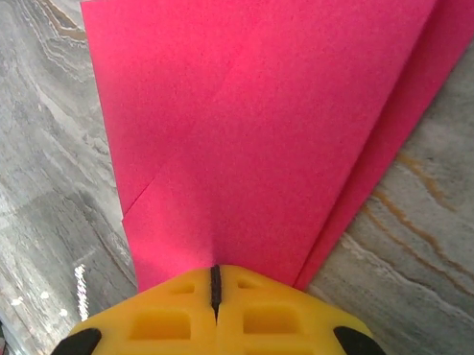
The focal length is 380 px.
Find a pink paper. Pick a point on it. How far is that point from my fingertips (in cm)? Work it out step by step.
Where the fingertips would meet: at (217, 286), depth ≈ 9.3 cm
Pink paper: at (245, 192), depth ≈ 7.9 cm
Ahead = object depth - fingertip depth = 7.9 - 9.3 = -1.4 cm
Right of the fingertips ≈ 0.6 cm
Down from the fingertips ≈ -2.5 cm
Distance = √(ahead² + right² + down²) = √((-1.4)² + 0.6² + (-2.5)²) = 2.9 cm
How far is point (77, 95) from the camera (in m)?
0.112
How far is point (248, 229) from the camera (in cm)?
8.2
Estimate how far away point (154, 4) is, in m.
0.078
